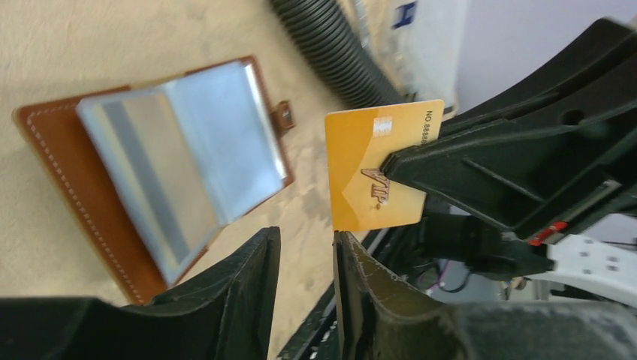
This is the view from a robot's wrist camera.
> Is point [469, 320] more in the foreground than point [369, 190]? True or false?
true
> Estimate depth: point [400, 232]. Tell me briefly.
The distance from the camera to point [400, 232] is 16.8 in.
> Can you measure point [469, 320] to point [438, 281]? Tell me briefly.
Point [438, 281] lies at a distance from point [469, 320] of about 19.7 in.
> Give me the range from the camera to point [415, 16]. Tell me briefly.
Measured from the camera, point [415, 16] is 13.7 in away.
> Point [221, 31] is how far from the camera? Tell me briefly.
In camera coordinates, point [221, 31] has a depth of 8.7 in.
> How long would a straight line from point [221, 31] to point [369, 190] be? Tell me briefly.
A straight line from point [221, 31] to point [369, 190] would be 6.0 in long.
> I'm trying to figure out if point [438, 281] or point [250, 108] is closer to the camera. Which? Tell me briefly.
Comparing point [438, 281] and point [250, 108], the smaller distance from the camera belongs to point [250, 108].
> need distance point [250, 108] to point [400, 232]
Tell me briefly.
The actual distance between point [250, 108] and point [400, 232] is close to 10.9 in.
